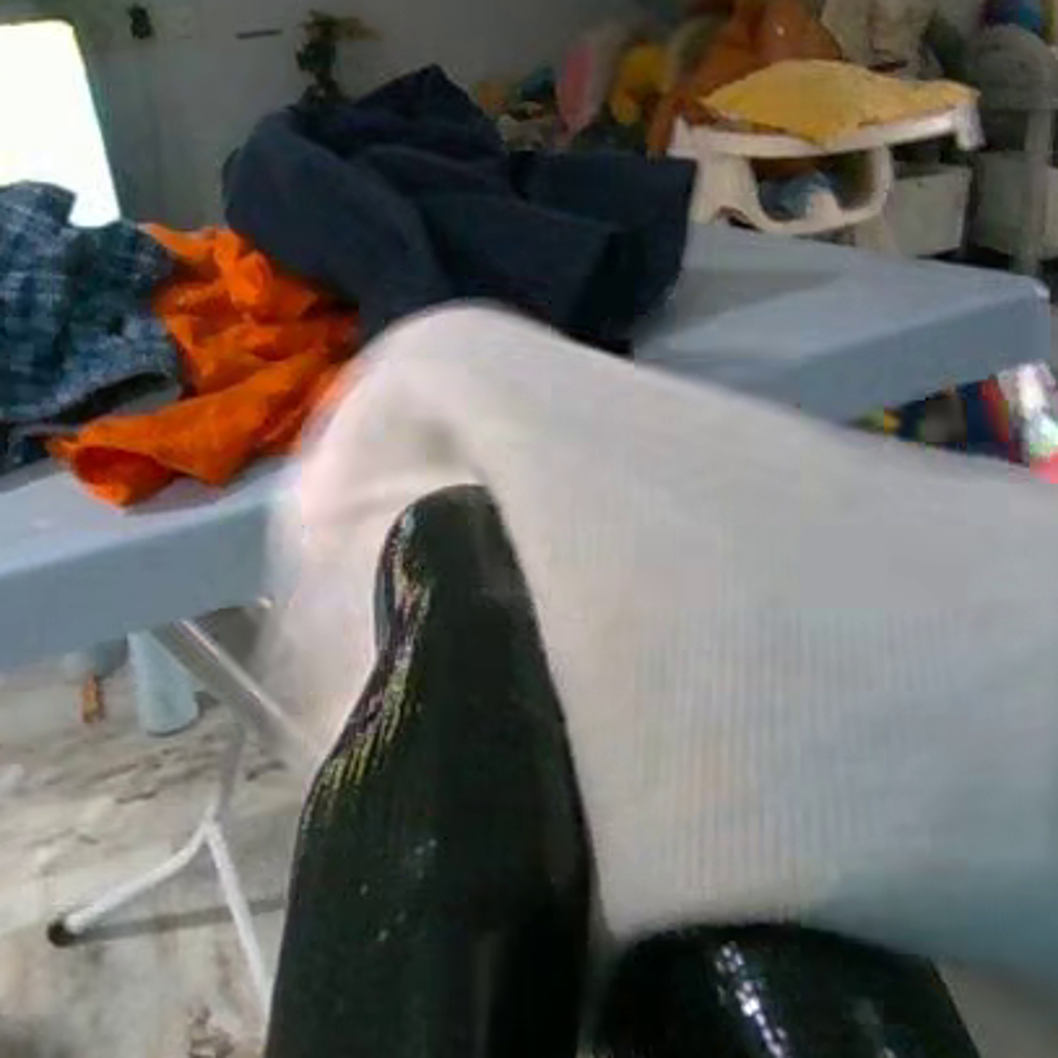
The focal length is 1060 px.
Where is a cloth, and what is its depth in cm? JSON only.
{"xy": [391, 196], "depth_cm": 43.9}
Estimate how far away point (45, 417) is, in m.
0.465
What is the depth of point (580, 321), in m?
0.457
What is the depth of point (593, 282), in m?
0.458
